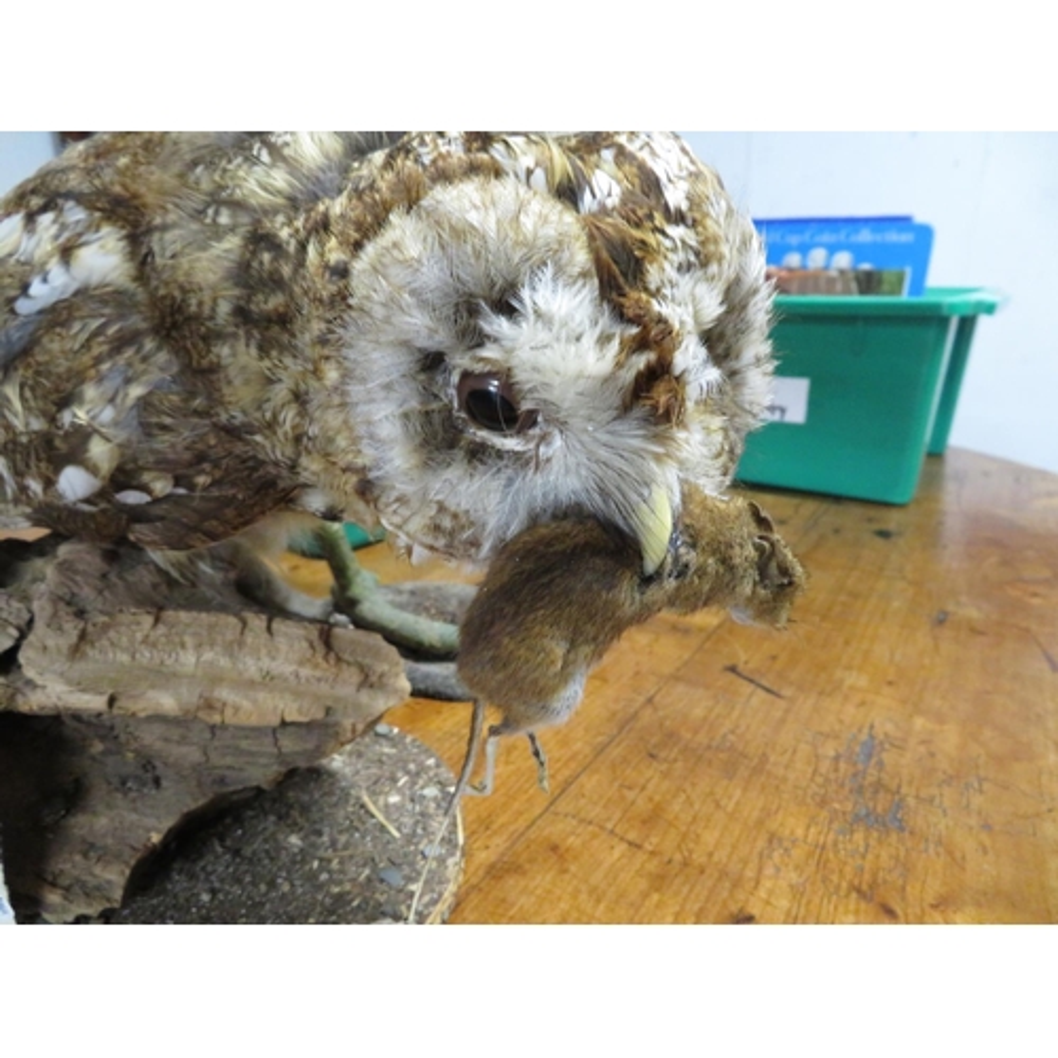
1. What depth would a depth sensor at the camera report for the dead mouse near column 595, row 606?
25.5 cm
2. What depth would a depth sensor at the camera report for the green plastic crate near column 864, row 390?
62.6 cm
3. What depth would a depth sensor at the camera report for the point at column 654, row 800?
40.3 cm
4. What depth would a depth sensor at the camera report for the point at column 458, row 394?
25.2 cm
5. What depth would a depth sensor at the camera report for the point at column 585, row 267?
23.8 cm
6. What depth would a depth sensor at the camera report for the point at column 580, row 629?
25.6 cm
7. Quick check: how far is the green plastic crate near column 864, row 390 from the point at column 654, row 800?
32.0 cm
8. How far does the point at column 458, row 394 sit from the dead mouse near column 595, row 606?
5.8 cm
